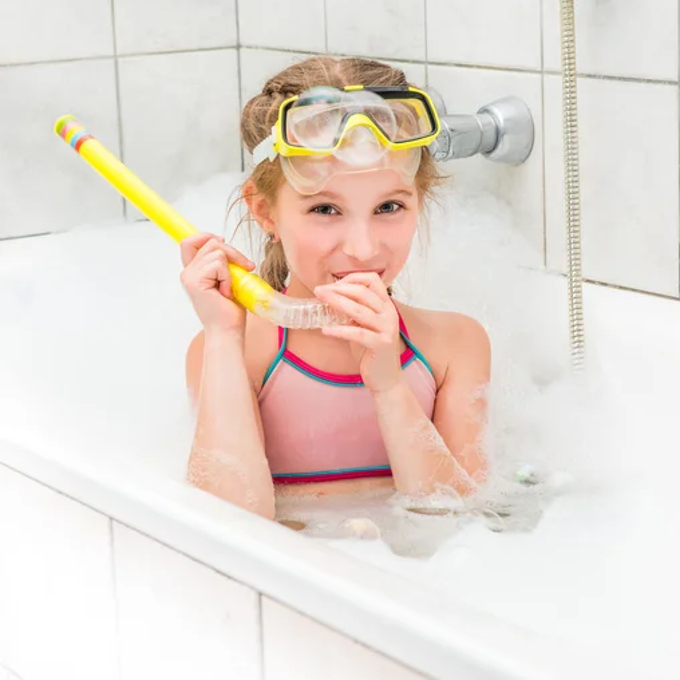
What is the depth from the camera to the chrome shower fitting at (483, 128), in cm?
204.4
